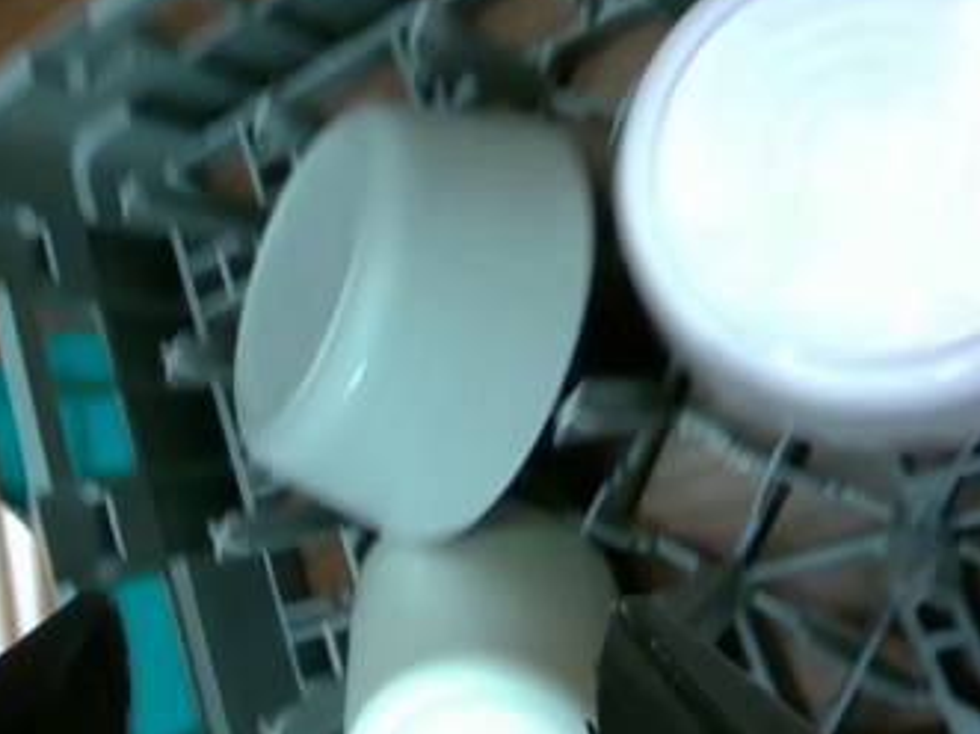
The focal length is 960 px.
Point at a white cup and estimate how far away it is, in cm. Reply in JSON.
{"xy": [421, 258], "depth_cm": 20.4}
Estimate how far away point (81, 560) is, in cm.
28.8
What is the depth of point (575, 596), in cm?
22.7
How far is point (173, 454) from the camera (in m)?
0.334
